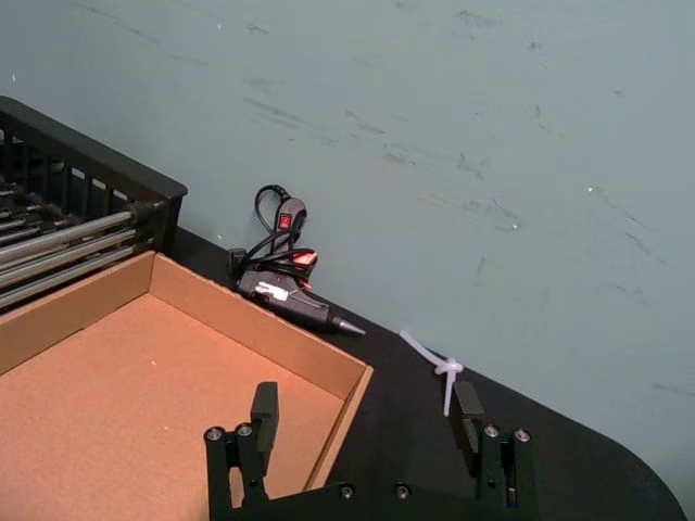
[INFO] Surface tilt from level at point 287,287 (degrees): 44
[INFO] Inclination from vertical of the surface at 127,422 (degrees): 89
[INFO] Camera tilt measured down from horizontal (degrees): 26
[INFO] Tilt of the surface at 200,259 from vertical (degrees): 90
